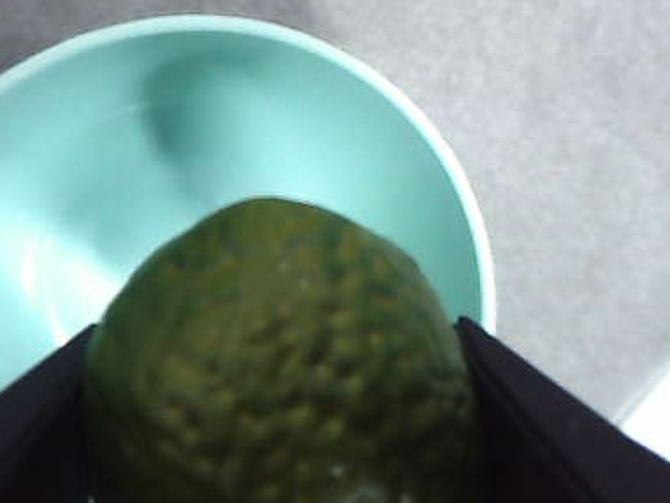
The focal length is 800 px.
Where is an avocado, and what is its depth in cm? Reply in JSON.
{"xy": [280, 398], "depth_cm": 8.4}
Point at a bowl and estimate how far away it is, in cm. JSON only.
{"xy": [139, 125], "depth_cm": 19.2}
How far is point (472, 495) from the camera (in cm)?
9.3
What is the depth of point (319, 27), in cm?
20.6
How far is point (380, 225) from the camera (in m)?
0.195
